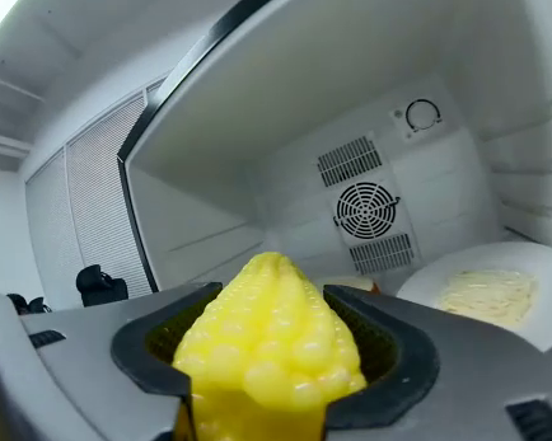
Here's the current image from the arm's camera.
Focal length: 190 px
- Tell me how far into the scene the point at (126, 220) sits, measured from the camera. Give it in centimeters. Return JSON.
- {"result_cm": 126.5}
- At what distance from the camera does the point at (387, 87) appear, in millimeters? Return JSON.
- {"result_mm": 180}
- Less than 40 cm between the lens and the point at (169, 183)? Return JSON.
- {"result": true}
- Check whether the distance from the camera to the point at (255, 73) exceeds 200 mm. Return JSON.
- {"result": false}
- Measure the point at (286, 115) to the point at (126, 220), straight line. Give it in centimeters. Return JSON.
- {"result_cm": 158.9}
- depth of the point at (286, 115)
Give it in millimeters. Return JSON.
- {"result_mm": 190}
